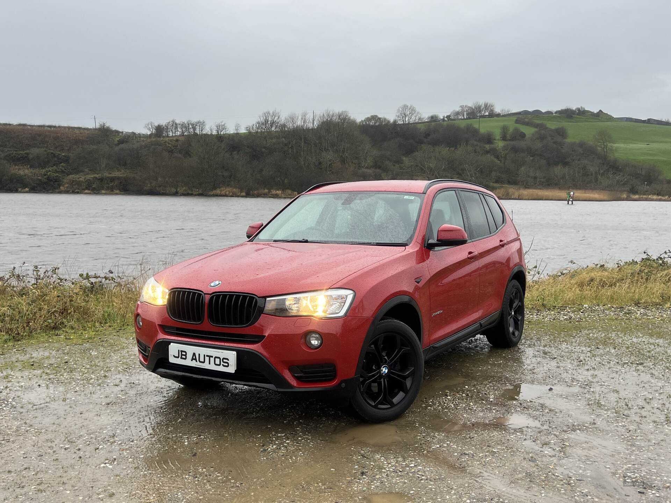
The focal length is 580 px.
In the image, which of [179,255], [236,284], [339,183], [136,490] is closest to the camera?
[136,490]

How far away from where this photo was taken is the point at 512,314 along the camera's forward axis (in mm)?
6613

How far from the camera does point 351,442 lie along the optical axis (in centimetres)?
391

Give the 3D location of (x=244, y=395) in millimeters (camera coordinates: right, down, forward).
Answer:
(-769, 1219, 4945)

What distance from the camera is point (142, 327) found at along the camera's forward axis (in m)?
4.26

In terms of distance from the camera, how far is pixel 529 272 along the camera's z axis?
616 inches

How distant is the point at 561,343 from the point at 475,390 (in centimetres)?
237

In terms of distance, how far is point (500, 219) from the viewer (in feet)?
21.6

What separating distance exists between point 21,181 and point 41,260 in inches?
2605

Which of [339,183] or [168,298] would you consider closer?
[168,298]

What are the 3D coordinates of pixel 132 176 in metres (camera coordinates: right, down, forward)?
(-27.69, -10.26, 79.50)

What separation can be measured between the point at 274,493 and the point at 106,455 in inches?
48.3

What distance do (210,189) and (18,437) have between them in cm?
7263

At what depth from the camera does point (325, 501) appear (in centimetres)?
311

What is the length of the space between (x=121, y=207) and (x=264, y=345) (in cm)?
5596

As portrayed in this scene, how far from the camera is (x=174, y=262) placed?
19.2 metres

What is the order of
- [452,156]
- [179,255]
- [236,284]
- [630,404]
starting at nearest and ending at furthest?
[236,284] → [630,404] → [179,255] → [452,156]

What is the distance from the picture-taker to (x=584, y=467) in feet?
11.7

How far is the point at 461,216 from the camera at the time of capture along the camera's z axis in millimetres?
5637

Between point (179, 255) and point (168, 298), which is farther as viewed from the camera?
point (179, 255)

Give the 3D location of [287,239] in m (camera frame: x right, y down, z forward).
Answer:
(-0.42, -0.11, 5.13)

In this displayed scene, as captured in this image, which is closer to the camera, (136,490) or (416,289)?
(136,490)

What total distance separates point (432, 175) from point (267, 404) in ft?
229
